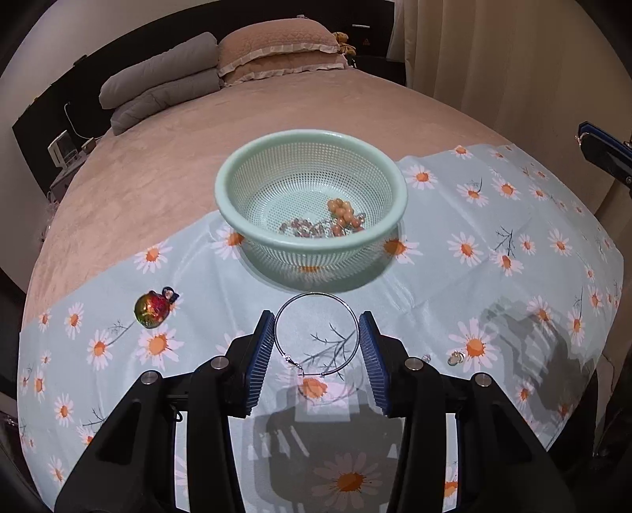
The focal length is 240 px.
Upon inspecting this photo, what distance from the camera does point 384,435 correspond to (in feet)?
0.529

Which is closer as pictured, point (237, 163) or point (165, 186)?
point (237, 163)

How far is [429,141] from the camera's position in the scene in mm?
450

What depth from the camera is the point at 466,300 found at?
0.781 feet

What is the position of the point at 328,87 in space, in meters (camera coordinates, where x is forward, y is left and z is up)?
(0.739, -0.048, 0.628)

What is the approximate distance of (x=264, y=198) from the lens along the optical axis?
0.325 m

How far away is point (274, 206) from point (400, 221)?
0.169m

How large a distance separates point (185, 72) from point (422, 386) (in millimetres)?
1305

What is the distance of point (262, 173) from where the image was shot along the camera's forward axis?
0.313m

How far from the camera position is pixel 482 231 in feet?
0.956

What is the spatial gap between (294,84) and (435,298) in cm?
95.4

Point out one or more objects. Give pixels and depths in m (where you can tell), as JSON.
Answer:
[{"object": "small earring", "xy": [455, 358], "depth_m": 0.200}, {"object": "daisy cloth", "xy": [512, 251], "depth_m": 0.273}, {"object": "green mesh basket", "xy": [237, 221]}, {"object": "large silver hoop earring", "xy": [316, 295]}, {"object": "iridescent red-green brooch", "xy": [152, 309], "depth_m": 0.225}]

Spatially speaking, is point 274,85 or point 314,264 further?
point 274,85

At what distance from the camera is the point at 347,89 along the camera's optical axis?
714 millimetres

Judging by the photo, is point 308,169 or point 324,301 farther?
point 308,169

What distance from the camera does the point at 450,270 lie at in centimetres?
26.1

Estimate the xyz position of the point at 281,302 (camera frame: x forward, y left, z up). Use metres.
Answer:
(0.240, 0.034, -0.046)

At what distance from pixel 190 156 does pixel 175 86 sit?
2.524ft
